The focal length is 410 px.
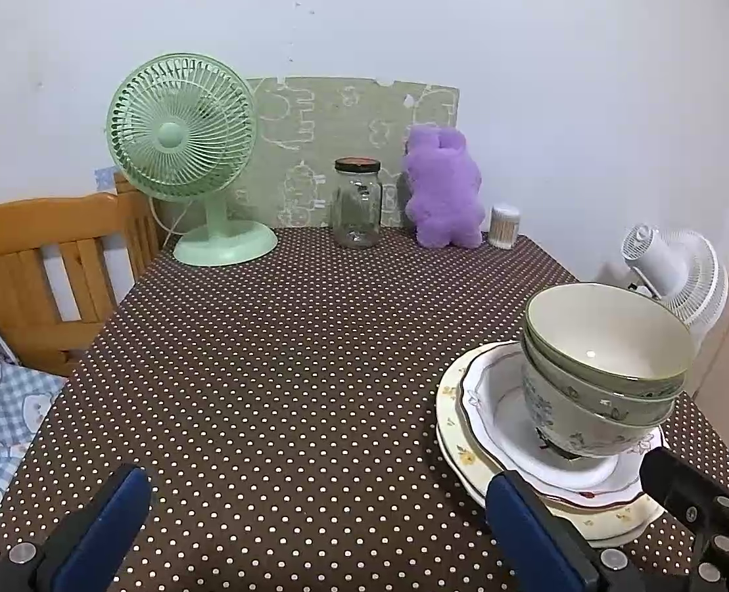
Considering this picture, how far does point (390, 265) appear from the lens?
0.583 metres

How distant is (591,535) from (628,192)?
858 mm

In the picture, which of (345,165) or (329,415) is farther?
(345,165)

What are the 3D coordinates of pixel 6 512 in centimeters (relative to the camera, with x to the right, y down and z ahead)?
(-26.3, 15.3, 17.8)

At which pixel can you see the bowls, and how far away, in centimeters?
(608, 353), 25.4 centimeters

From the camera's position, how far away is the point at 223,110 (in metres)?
0.431

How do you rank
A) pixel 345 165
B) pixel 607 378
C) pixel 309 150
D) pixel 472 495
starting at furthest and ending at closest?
pixel 309 150 → pixel 345 165 → pixel 472 495 → pixel 607 378

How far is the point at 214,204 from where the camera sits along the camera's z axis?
57.8 cm

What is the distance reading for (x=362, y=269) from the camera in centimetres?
56.4

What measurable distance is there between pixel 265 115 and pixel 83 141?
1.122ft

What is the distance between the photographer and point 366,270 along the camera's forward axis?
564 millimetres

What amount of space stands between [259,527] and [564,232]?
83.0 cm

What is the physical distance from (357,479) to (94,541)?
0.727ft

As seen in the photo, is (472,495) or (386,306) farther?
(386,306)

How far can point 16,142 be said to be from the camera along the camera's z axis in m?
0.530

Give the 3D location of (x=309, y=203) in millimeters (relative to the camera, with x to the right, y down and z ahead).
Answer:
(-95, -167, 710)

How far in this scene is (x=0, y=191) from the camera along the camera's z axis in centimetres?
56.2

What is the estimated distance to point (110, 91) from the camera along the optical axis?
544 millimetres
